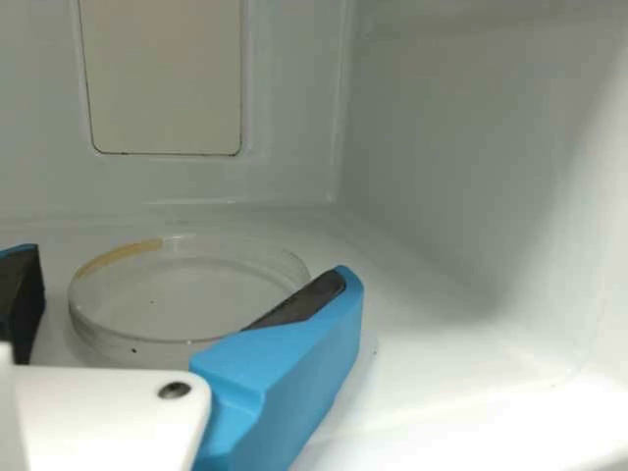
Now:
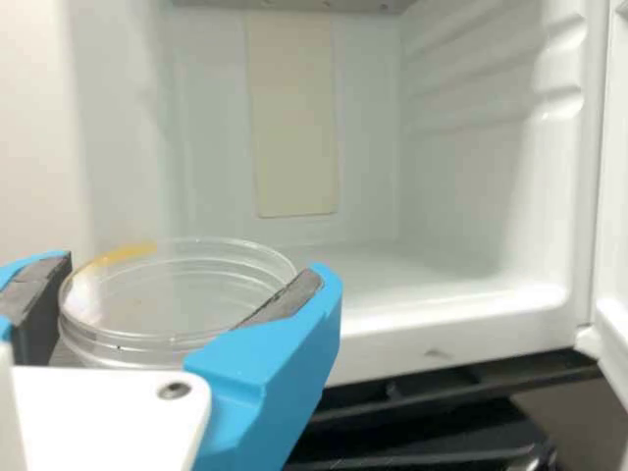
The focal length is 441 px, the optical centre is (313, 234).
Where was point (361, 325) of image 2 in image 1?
out of view
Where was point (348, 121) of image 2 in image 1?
out of view
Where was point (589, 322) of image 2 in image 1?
out of view
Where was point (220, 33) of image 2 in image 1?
out of view
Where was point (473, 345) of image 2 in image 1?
out of view
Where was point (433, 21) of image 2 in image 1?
out of view
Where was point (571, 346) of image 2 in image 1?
out of view
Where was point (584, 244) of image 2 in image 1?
out of view
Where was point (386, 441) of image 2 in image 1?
out of view
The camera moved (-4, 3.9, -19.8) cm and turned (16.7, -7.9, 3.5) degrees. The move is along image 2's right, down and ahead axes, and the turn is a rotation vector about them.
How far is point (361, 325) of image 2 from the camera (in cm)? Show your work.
Match in image 1: out of view, so can't triangulate
Estimated depth ≈ 27.2 cm
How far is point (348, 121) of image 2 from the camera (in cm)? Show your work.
Match in image 1: out of view, so can't triangulate
Estimated depth ≈ 52.0 cm
